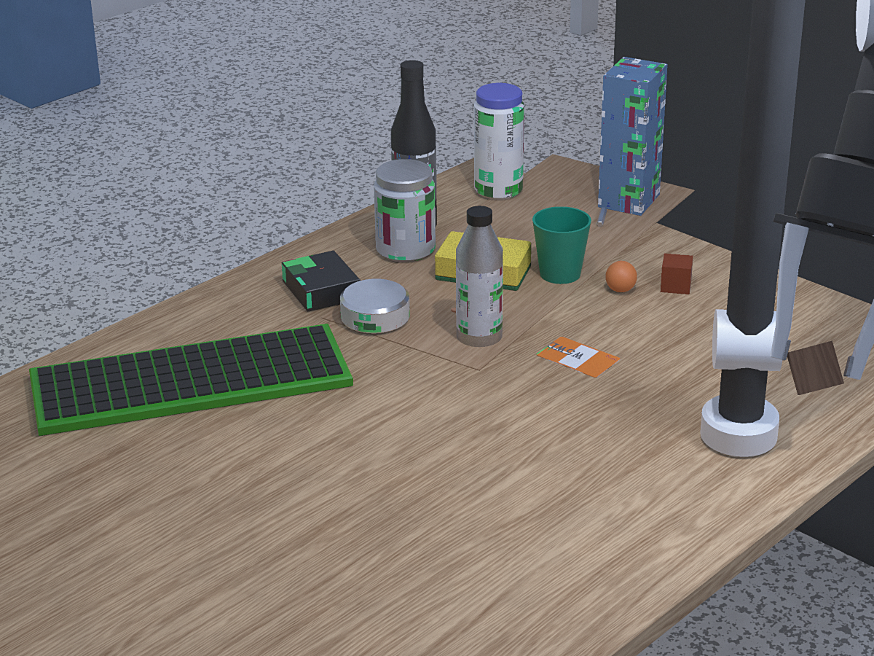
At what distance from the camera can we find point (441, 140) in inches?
164.87

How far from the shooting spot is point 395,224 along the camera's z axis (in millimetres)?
2201

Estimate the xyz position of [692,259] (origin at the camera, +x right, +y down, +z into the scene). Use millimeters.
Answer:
(323, -87, 2157)

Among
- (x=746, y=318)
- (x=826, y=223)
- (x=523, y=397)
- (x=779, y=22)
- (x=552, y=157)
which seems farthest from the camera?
(x=552, y=157)

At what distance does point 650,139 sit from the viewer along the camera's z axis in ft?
7.560

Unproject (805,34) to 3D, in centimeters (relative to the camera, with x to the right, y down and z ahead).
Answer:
(52.7, -41.9, 244.2)

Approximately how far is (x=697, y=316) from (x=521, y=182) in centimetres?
39.9

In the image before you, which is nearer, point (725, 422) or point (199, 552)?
point (199, 552)

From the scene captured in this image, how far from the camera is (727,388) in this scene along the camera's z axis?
1.824m

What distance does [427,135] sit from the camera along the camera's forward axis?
2242 millimetres

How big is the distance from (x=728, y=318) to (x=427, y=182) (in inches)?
21.28

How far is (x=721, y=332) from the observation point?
178.4cm

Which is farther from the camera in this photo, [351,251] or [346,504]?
[351,251]

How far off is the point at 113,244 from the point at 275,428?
192.4 cm

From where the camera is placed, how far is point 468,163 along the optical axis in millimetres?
2497

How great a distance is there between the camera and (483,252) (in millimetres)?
1986

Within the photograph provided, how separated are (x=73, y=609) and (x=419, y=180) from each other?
0.782 metres
